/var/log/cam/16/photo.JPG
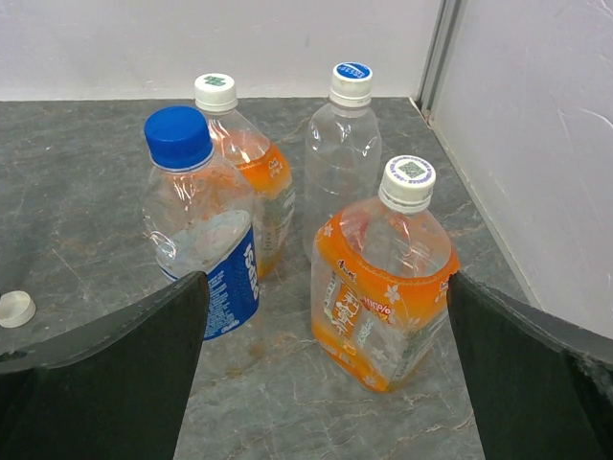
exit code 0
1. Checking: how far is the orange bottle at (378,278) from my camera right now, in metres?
The distance between the camera and the orange bottle at (378,278) comes out to 0.251m.
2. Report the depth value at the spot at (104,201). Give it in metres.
In camera coordinates, the spot at (104,201) has a depth of 0.497m.
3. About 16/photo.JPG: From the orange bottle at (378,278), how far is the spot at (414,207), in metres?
The orange bottle at (378,278) and the spot at (414,207) are 0.050m apart.
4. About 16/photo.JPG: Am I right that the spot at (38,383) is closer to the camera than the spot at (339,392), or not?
yes
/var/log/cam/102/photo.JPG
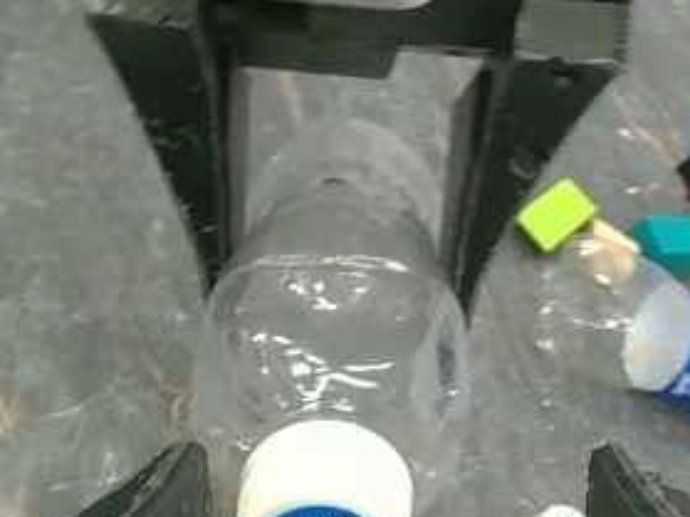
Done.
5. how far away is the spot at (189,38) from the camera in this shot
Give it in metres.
Along the camera's viewing axis, the spot at (189,38) is 0.198m out.
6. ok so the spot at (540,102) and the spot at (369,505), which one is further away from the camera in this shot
Between the spot at (540,102) and the spot at (369,505), the one lying at greater depth is the spot at (540,102).
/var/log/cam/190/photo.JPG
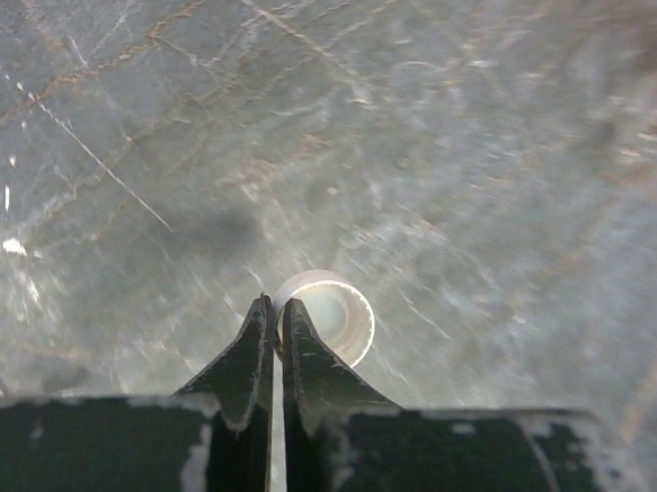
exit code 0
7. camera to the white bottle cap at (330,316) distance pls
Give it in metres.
Looking through the camera, the white bottle cap at (330,316) is about 0.149m away.
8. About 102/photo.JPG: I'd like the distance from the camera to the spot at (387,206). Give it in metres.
The z-distance from the camera to the spot at (387,206) is 0.251m.
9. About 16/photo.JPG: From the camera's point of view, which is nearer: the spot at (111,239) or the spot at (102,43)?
Of the spot at (111,239) and the spot at (102,43), the one in front from the camera's view is the spot at (111,239).
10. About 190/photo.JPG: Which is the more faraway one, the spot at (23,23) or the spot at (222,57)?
Depth comparison of the spot at (23,23) and the spot at (222,57): the farther is the spot at (222,57).
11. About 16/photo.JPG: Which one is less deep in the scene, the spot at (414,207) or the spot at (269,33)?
Between the spot at (414,207) and the spot at (269,33), the one closer to the camera is the spot at (414,207).
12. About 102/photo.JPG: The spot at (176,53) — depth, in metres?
The spot at (176,53) lies at roughly 0.204m from the camera.
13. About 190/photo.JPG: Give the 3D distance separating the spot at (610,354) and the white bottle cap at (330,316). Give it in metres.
From the spot at (610,354) to the white bottle cap at (330,316) it is 0.225m.
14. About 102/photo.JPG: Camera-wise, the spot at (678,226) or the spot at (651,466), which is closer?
Comparing how far the spot at (678,226) and the spot at (651,466) are from the camera, the nearer is the spot at (651,466).
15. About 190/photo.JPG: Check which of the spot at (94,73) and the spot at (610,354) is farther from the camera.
Of the spot at (94,73) and the spot at (610,354), the one with the larger depth is the spot at (610,354).
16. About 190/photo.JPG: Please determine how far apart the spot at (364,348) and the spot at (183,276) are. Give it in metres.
Taking depth into account, the spot at (364,348) and the spot at (183,276) are 0.081m apart.
